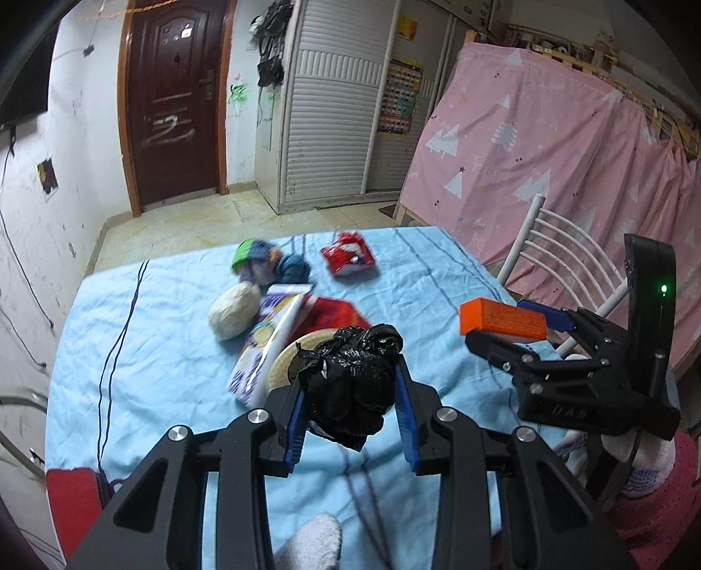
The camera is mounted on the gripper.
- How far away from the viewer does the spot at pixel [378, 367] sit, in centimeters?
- 10.6 cm
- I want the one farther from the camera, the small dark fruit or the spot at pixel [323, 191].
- no small dark fruit in view
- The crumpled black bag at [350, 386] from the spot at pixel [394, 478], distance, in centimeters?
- 11.4 cm
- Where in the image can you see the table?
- [154, 359]
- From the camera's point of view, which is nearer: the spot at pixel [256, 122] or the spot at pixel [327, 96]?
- the spot at pixel [327, 96]
